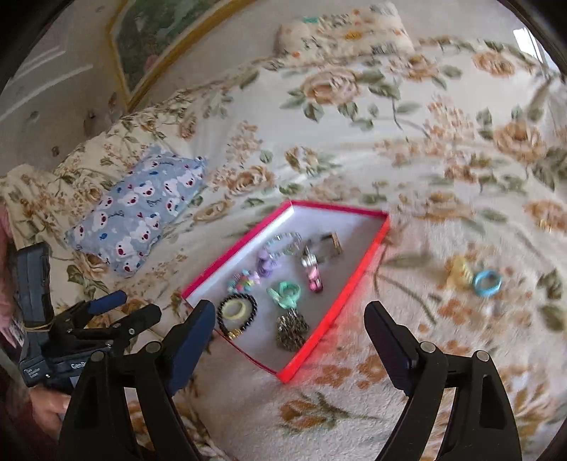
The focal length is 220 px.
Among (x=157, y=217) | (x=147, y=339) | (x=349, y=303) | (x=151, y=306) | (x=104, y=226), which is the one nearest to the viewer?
(x=151, y=306)

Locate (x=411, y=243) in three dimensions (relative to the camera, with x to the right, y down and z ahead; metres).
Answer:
(0.181, 0.000, 0.284)

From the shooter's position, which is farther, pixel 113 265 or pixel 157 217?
pixel 157 217

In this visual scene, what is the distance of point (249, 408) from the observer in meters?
0.169

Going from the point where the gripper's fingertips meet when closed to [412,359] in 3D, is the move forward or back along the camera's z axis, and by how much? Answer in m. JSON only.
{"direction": "back", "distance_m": 0.067}

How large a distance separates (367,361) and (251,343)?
0.443 feet

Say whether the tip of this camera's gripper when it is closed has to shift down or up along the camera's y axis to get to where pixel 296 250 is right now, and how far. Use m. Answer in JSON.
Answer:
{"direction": "up", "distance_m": 0.024}

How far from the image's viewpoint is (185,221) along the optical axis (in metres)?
0.709

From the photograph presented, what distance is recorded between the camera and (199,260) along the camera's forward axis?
44.3 cm

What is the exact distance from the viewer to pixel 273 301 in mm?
283

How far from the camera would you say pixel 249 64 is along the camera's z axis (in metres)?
0.640

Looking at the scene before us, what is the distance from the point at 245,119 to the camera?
636mm

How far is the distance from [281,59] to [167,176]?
1.914 ft

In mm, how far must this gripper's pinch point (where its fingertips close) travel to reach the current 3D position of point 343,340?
112

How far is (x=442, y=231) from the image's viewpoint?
0.890 feet

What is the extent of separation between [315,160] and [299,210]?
0.776 ft

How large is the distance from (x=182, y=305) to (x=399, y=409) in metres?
0.344

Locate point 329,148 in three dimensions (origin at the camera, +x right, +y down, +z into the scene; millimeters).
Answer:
(118, -273, 578)

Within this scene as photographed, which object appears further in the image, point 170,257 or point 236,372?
point 170,257

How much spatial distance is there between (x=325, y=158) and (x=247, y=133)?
0.274m

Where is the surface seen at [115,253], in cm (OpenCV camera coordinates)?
(-52.9, 3.1, 51.7)

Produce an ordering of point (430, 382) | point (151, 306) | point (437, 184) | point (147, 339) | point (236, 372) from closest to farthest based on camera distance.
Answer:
point (430, 382) → point (151, 306) → point (236, 372) → point (147, 339) → point (437, 184)

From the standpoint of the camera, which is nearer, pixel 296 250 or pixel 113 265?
pixel 296 250

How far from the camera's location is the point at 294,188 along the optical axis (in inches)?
23.22

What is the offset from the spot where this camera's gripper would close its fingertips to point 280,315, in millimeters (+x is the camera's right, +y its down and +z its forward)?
(-11, 53, 131)

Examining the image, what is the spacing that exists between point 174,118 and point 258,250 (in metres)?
0.865

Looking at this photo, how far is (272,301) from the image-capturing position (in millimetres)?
283
